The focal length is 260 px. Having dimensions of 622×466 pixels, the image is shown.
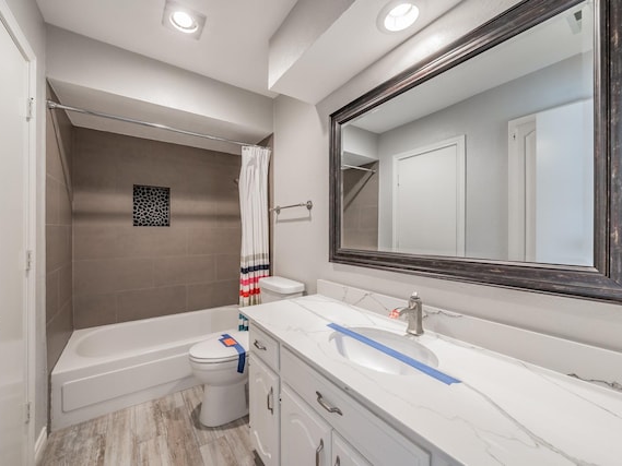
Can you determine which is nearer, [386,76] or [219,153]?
[386,76]

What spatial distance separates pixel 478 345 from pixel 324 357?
575 mm

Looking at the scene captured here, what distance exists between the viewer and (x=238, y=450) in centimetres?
146

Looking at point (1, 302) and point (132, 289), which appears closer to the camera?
point (1, 302)

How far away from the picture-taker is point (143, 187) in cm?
241

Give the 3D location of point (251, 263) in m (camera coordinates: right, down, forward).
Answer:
(-0.50, 0.25, 2.15)

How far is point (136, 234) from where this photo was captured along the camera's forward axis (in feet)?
7.82

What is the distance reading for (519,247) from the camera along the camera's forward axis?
911 mm

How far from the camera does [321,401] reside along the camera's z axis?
847 millimetres

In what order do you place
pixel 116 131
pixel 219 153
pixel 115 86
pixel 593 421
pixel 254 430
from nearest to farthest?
pixel 593 421 → pixel 254 430 → pixel 115 86 → pixel 116 131 → pixel 219 153

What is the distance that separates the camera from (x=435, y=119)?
117cm

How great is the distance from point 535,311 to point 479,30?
1011 mm

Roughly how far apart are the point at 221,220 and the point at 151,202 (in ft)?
2.30

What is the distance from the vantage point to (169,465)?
1338 mm

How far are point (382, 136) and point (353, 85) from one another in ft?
1.24

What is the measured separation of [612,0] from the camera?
0.74m

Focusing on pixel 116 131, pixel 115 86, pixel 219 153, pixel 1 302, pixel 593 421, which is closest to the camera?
pixel 593 421

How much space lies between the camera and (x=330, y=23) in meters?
1.12

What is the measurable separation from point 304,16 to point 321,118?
57 cm

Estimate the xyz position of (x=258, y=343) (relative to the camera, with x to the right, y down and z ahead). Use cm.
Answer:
(-26, 53, 125)

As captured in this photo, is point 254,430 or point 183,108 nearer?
point 254,430

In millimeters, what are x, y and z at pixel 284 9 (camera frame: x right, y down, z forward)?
(-150, -1218, 1404)

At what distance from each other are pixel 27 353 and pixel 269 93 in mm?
2301
